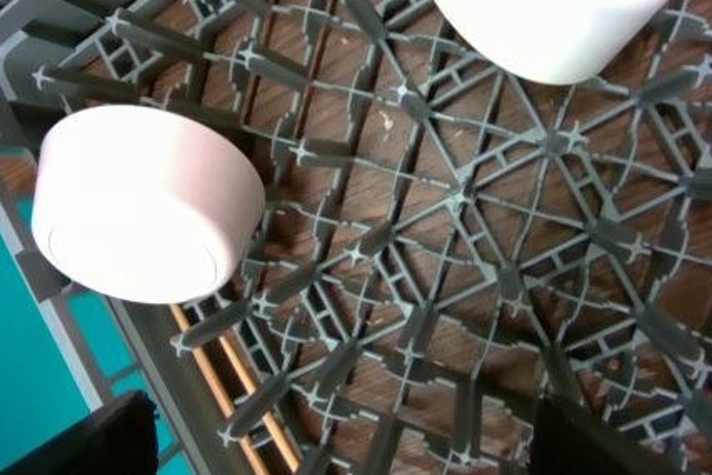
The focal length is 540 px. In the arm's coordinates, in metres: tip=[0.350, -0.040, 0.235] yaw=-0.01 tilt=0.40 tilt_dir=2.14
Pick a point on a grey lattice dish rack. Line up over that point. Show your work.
Grey lattice dish rack: pixel (482, 242)
Going straight down, the gripper lands at: (433, 245)
Error right in the image ≈ 0.028 m
Error up in the image ≈ 0.003 m
Image right, in the arm's axes = (cos(yaw), sin(yaw)) = (cos(-0.01), sin(-0.01)) = (1.000, -0.010)
Image up, in the arm's axes = (-sin(yaw), cos(yaw)) = (0.010, 1.000)
Move = error right × image right + error up × image up = 0.028 × (1.000, -0.010) + 0.003 × (0.010, 1.000) = (0.028, 0.003) m
New position = tip + move = (0.350, -0.040) + (0.028, 0.003) = (0.378, -0.037) m
Distance to move = √(0.028² + 0.003²) = 0.028 m
Lined up before the move (within 0.02 m)? 0.028 ≥ 0.02, so no
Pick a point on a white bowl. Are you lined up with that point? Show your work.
White bowl: pixel (147, 199)
Going straight down, the gripper lands at: (433, 245)
Error right in the image ≈ -0.118 m
Error up in the image ≈ 0.031 m
Image right, in the arm's axes = (cos(yaw), sin(yaw)) = (cos(-0.01), sin(-0.01)) = (1.000, -0.010)
Image up, in the arm's axes = (-sin(yaw), cos(yaw)) = (0.010, 1.000)
Move = error right × image right + error up × image up = -0.118 × (1.000, -0.010) + 0.031 × (0.010, 1.000) = (-0.118, 0.032) m
New position = tip + move = (0.350, -0.040) + (-0.118, 0.032) = (0.232, -0.008) m
Distance to move = √((-0.118)² + 0.032²) = 0.122 m
Lined up (within 0.02 m)? 0.122 ≥ 0.02, so no
